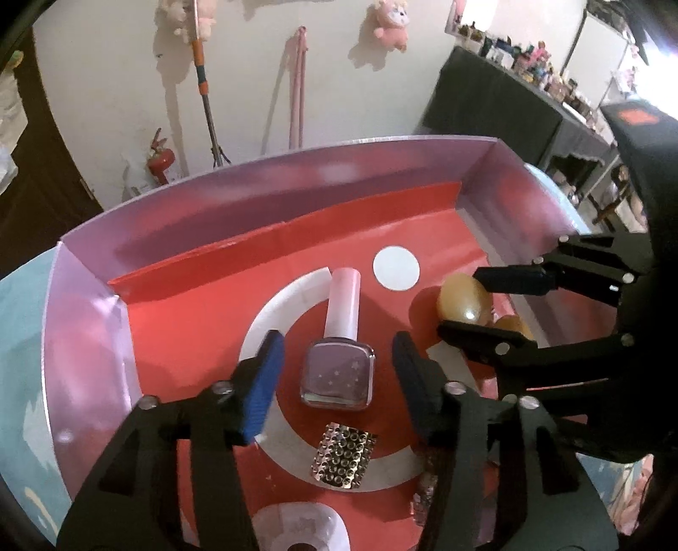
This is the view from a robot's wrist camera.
How far into the scene is the box at column 262, row 211, counting from the camera? In cm, please. Roughly is fine. -> Its depth is about 14 centimeters.
Which is at a greater distance from the camera, the studded metallic strip at column 342, row 459 or the bottle at column 339, row 372? -> Looks like the bottle.
At what distance from the camera does the spot at column 190, row 243 appear? In cm, please. Roughly is fine. -> Roughly 13 centimeters from the viewpoint.
